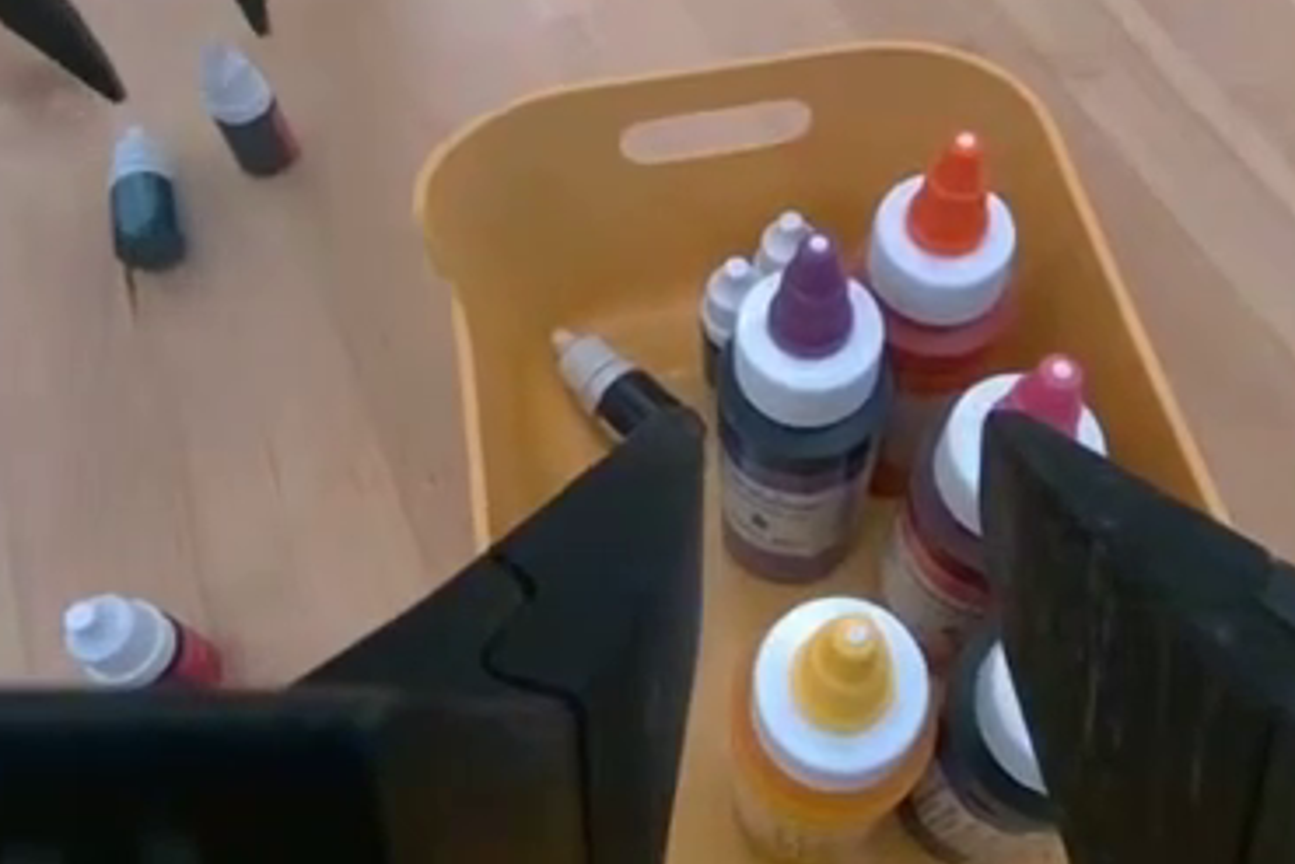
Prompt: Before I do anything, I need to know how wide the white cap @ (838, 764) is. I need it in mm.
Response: About 27 mm.

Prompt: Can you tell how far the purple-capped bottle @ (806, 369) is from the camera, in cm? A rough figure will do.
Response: About 20 cm.

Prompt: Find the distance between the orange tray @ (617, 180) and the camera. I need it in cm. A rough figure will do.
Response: About 28 cm.

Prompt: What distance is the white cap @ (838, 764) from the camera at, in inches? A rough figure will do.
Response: About 7 in.

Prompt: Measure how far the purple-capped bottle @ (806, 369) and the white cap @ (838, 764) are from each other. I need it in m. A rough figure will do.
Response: About 0.07 m.

